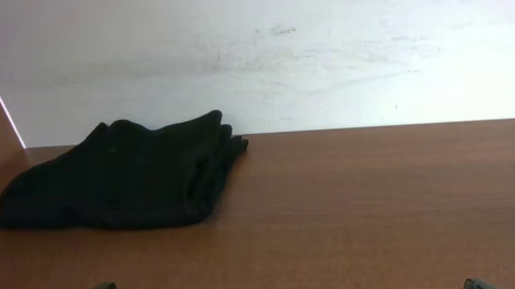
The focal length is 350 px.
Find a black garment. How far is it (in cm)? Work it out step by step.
Pixel: (138, 180)
Endpoints: (7, 186), (231, 165)
Apparent size = sqrt((231 - 7)^2 + (186 - 165)^2) = 225 px
Actual size: about 30.3 cm
Depth = focal length * actual size / apparent size = 350 * 30.3 / 225 = 47.1 cm
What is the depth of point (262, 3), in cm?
52.8
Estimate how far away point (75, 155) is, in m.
0.531
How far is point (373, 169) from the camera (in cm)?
49.2
